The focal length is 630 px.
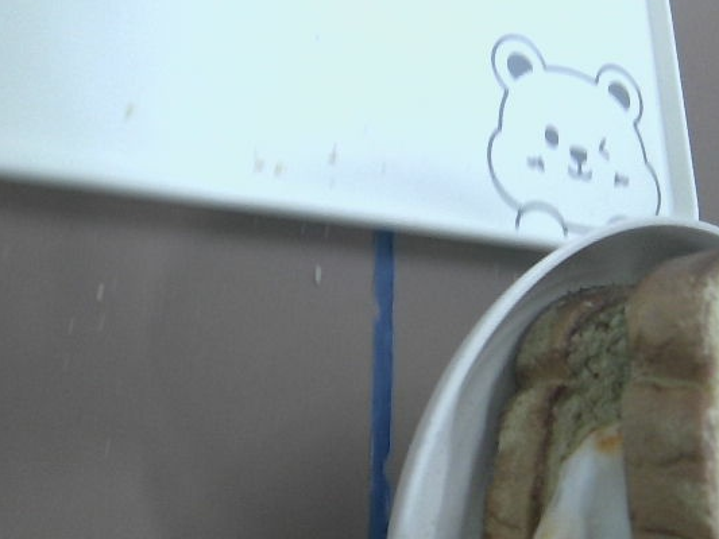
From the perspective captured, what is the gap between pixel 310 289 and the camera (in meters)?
0.25

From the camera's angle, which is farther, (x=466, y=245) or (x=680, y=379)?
(x=466, y=245)

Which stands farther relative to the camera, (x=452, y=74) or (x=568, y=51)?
(x=568, y=51)

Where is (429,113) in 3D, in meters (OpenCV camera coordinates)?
(0.032, -0.072, 0.289)

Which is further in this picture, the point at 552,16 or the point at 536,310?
the point at 552,16

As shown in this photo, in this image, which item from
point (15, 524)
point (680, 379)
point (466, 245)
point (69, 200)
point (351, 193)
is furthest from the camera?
point (466, 245)

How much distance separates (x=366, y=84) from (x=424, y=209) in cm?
6.1

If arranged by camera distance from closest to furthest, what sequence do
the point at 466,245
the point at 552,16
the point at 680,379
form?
the point at 680,379
the point at 466,245
the point at 552,16

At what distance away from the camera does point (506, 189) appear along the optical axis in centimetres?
30.1

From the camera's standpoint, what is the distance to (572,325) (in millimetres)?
174

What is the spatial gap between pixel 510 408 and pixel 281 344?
0.09 m

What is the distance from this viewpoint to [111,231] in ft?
0.72

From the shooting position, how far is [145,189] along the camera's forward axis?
225 millimetres

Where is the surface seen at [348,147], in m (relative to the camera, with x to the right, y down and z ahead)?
(-0.005, -0.052, 0.266)

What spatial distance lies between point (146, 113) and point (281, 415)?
0.12 meters

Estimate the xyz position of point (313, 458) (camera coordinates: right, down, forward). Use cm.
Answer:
(-1.7, 7.2, 23.9)

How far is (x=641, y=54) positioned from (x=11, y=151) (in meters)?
0.33

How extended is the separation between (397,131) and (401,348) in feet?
0.31

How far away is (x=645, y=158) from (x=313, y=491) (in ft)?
0.83

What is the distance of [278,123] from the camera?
0.832 feet

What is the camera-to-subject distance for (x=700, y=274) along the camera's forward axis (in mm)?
148

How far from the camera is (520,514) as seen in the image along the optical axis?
16.7 centimetres

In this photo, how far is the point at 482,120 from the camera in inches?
11.89
